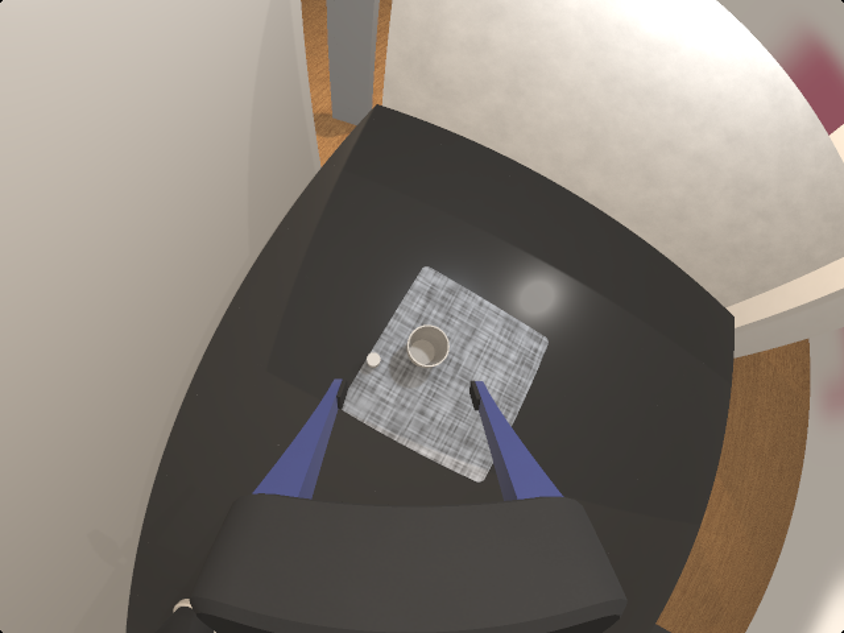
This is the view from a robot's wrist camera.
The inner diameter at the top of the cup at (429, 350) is 53 mm.
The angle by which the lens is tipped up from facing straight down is 17°.
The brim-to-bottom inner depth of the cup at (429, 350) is 56 mm.
